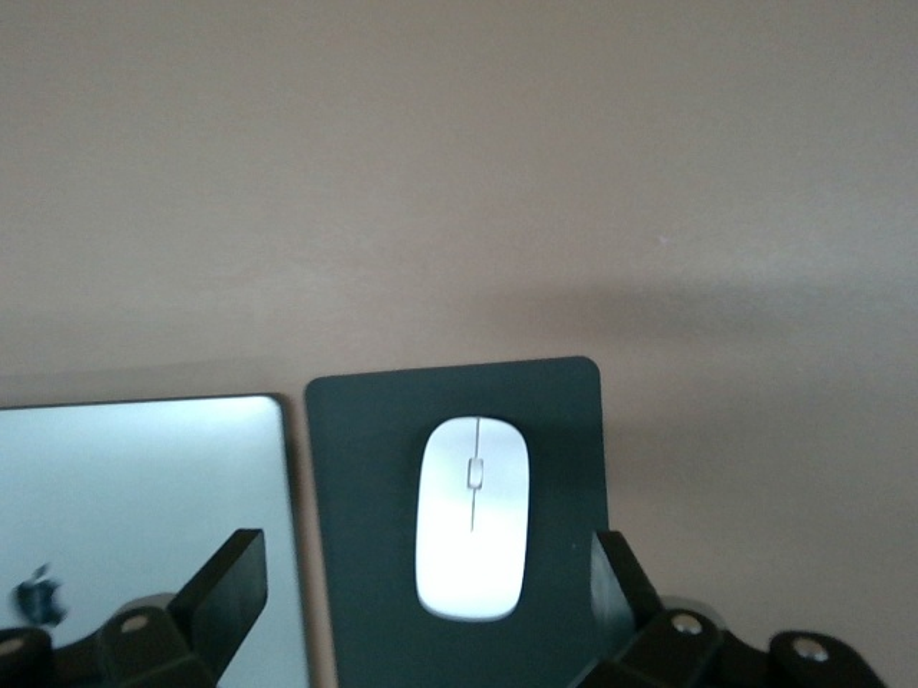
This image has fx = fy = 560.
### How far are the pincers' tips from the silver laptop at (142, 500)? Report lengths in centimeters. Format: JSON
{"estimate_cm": 22.3}

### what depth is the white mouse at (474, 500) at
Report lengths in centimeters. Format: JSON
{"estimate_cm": 29.3}

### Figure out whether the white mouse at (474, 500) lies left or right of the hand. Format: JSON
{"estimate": "right"}

